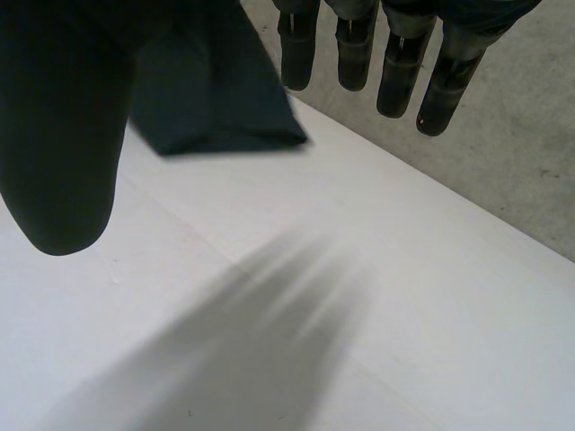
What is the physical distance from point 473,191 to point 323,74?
1.248 feet

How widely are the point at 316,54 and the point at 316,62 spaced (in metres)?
0.02

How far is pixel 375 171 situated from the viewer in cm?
62.1

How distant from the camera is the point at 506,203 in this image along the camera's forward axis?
2.119 feet

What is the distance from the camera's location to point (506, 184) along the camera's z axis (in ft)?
2.09

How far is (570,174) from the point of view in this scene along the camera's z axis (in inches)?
23.11

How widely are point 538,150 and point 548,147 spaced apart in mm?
14

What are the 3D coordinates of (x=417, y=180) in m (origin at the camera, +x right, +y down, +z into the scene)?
(0.248, -0.061, 0.660)

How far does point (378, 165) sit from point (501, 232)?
24.2cm

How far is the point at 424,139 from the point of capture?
68.3 cm

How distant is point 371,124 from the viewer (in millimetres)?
725

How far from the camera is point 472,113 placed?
0.63 m

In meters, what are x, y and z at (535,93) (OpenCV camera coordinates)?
(0.414, -0.196, 0.579)

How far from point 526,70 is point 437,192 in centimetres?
24.0

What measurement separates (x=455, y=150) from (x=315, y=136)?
26.5 cm

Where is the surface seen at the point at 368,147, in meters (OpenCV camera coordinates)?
(0.166, -0.128, 0.697)

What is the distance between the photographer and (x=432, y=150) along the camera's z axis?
0.68 metres

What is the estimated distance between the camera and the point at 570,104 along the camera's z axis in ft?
1.84
